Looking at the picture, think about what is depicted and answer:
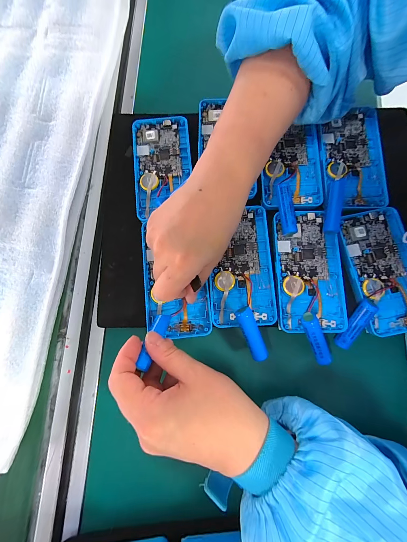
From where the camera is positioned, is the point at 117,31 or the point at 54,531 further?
the point at 117,31

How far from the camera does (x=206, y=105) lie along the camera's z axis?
280mm

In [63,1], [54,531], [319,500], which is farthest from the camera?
[63,1]

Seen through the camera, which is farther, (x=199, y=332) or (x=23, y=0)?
(x=23, y=0)

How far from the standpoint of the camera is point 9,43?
30.2 centimetres

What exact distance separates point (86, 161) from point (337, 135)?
0.279 meters

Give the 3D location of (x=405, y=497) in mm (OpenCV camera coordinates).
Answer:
(113, 127, 136)

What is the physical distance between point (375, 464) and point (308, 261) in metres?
0.159

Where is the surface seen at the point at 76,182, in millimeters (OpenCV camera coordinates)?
(-135, -93, 257)

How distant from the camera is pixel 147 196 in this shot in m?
0.265

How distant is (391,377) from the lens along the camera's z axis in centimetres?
24.0

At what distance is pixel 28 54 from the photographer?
298mm

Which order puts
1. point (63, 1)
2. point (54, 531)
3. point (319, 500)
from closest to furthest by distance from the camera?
point (319, 500) < point (54, 531) < point (63, 1)

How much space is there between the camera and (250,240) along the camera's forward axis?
0.250 metres

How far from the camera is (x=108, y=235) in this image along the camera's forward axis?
0.265 metres

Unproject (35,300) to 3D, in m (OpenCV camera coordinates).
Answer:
(-0.161, 0.029, 0.234)

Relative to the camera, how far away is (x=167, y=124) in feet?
0.912

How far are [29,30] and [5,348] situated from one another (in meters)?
0.389

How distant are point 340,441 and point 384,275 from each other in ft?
0.551

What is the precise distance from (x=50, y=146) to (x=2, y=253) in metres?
0.128

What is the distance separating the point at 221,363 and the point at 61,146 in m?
0.293

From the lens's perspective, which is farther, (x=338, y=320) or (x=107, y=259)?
(x=107, y=259)

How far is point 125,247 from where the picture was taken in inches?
10.29
